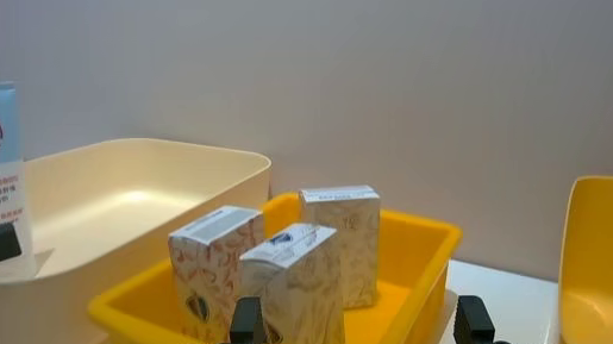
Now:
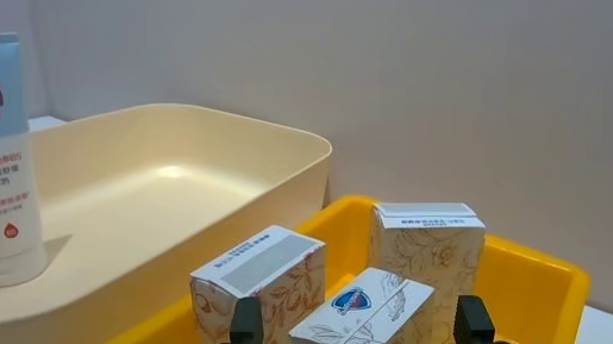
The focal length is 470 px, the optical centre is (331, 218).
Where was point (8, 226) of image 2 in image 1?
hidden
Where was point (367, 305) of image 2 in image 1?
[290, 239]
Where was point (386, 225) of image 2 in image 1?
[307, 200]
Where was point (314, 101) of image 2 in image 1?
[254, 126]
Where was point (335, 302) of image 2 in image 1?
[269, 241]
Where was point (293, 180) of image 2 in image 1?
[239, 186]
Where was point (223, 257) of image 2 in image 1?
[190, 224]
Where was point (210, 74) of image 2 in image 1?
[164, 111]
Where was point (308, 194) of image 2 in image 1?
[253, 198]
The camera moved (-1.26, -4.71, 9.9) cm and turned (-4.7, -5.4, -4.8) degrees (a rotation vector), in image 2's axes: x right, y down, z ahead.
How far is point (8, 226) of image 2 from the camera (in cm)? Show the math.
Match in image 1: hidden, so can't triangulate
Estimated depth ≈ 33.2 cm
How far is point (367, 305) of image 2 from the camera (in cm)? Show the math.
Match in image 1: (290, 239)
Lens distortion: small
With the camera's turn undone = (290, 239) rotated by (4.7, 5.4, 4.8) degrees = (334, 199)
Disparity in y = 199 - 305 = -106 px
Pixels from centre = 199 - 218 = -19 px
Depth = (focal length × move down - pixels from centre × move ahead) / disparity = (470 × (-4.71) - (-19) × 9.9) / (-106) = (-2213.7 - (-188.1)) / (-106) = -2025.6 / (-106) = 19.1 cm
